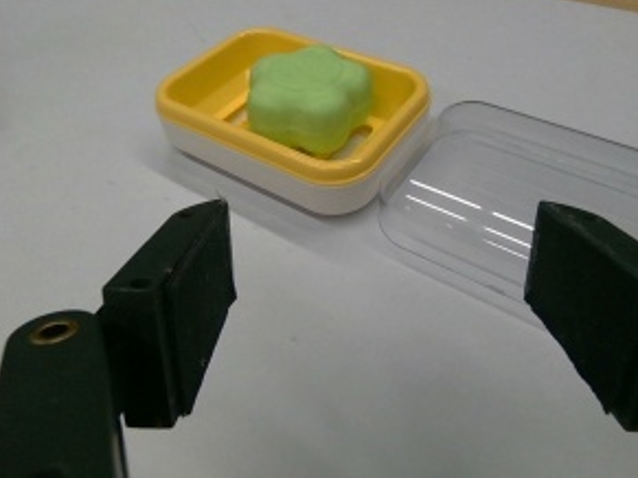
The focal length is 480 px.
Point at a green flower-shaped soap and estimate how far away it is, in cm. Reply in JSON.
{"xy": [310, 99], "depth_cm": 22.3}
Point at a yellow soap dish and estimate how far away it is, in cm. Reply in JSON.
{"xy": [332, 185], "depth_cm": 20.6}
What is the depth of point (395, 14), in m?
0.373
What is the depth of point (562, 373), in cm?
17.5
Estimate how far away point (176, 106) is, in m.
0.239
